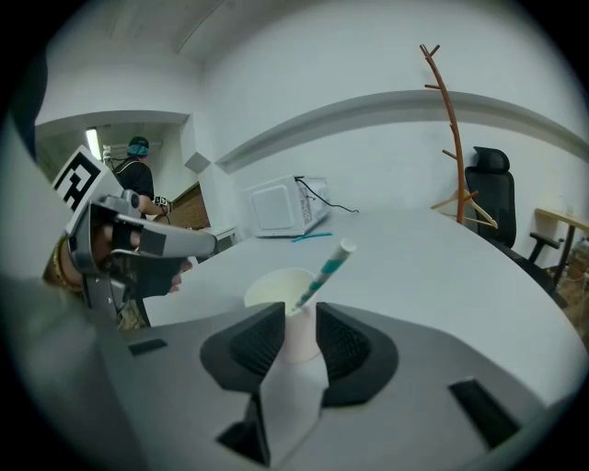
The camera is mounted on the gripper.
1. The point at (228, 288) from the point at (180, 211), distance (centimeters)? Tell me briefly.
That's roughly 323.6 centimeters.
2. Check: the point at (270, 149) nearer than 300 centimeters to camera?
Yes.
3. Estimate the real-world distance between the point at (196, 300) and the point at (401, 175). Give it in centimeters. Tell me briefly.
Somewhere around 119.4 centimeters.
